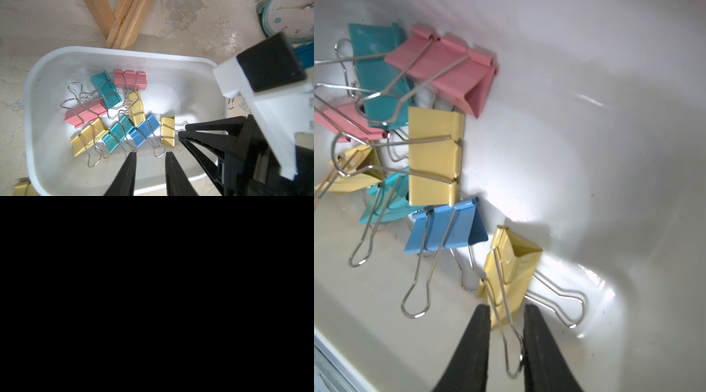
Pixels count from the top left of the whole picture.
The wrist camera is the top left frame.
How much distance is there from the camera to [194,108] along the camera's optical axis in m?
0.22

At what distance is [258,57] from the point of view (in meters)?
0.07

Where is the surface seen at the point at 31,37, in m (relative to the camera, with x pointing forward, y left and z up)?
(0.147, 0.161, 0.072)

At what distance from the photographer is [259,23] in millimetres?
249

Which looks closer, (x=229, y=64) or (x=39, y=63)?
(x=229, y=64)

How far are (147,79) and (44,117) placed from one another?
13.9 cm

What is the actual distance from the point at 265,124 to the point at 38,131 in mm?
195

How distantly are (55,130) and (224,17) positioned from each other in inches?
13.42

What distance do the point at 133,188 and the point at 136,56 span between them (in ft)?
0.37

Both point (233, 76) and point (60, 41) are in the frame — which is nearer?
point (233, 76)

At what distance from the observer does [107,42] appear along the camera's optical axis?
129 millimetres

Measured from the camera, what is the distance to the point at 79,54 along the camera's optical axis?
0.11m

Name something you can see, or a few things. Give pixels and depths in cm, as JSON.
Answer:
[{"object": "box", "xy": [119, 52], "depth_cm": 11.6}, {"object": "blue clip", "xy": [146, 129], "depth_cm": 18.3}]

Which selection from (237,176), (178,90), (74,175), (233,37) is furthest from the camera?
(233,37)

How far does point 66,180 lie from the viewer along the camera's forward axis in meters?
0.14

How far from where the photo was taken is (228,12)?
0.738 feet

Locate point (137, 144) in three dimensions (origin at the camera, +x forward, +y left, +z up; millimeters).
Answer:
(178, 24, -75)

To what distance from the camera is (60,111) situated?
14.6cm
